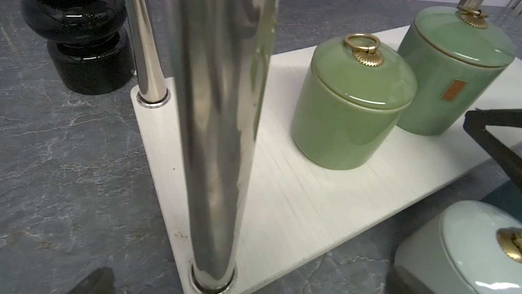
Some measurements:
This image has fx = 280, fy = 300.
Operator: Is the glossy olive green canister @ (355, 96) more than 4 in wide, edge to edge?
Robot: nope
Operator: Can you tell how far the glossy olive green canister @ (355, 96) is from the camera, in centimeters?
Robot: Estimated at 17.8 cm.
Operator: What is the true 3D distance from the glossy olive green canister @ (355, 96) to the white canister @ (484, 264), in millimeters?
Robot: 128 mm
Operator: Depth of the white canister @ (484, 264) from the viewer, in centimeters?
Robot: That's 17.5 cm.
